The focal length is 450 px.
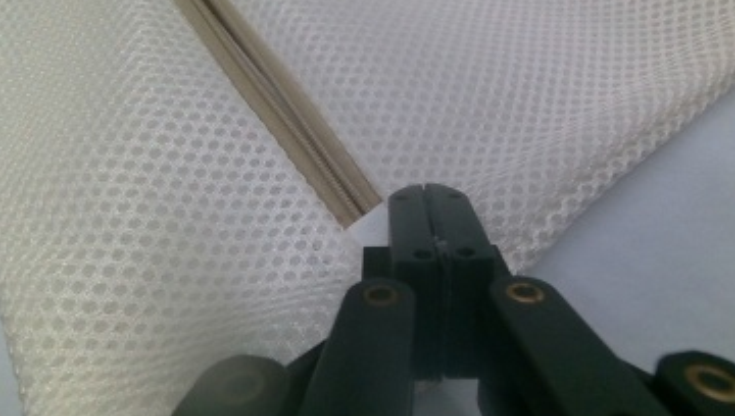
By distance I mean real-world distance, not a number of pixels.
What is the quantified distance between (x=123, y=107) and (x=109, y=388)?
71 millimetres

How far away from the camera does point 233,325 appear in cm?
8.6

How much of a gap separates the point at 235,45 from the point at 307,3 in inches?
1.22

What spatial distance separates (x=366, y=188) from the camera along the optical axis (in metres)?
0.104

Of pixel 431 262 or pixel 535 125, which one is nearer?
pixel 431 262

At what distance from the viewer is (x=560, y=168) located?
9.9 centimetres

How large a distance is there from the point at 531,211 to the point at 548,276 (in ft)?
0.050

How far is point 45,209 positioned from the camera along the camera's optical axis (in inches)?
4.00

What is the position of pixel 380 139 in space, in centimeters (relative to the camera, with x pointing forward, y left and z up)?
(11.2, -0.3, 1.7)

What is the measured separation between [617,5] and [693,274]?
0.299ft

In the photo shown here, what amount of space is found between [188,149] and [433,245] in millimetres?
64

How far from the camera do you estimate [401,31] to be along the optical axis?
146mm

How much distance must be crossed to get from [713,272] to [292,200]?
0.103m

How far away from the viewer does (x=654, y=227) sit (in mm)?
112

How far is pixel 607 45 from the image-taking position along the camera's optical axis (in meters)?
0.133

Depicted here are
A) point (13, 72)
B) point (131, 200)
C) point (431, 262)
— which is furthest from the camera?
point (13, 72)

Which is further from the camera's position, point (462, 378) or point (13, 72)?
point (13, 72)

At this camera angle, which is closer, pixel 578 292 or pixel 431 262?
pixel 431 262

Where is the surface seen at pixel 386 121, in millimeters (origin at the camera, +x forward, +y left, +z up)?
(115, -5, 23)

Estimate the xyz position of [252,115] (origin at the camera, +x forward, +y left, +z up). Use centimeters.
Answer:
(11.4, 2.9, 2.4)

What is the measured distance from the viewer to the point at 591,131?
10.5cm

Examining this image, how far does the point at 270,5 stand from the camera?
154mm

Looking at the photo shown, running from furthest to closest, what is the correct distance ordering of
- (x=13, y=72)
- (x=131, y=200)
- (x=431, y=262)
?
(x=13, y=72)
(x=131, y=200)
(x=431, y=262)
